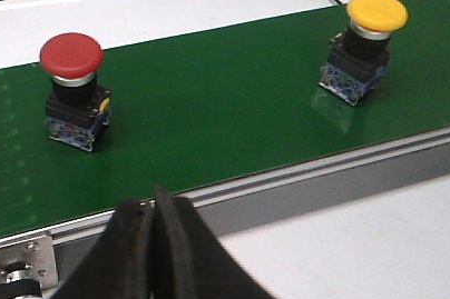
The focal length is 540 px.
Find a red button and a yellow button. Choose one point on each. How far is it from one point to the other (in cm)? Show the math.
Red button: at (71, 56), depth ≈ 32.0 cm
Yellow button: at (375, 11), depth ≈ 36.2 cm
Difference across the image ≈ 19.8 cm
Depth difference = 36.2 − 32.0 = 4.2 cm
Distance = √(difference across the image² + depth difference²) = √(19.8² + 4.2²) = 20.2 cm
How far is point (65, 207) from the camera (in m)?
0.34
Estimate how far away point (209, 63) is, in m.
0.43
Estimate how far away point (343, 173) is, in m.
0.40
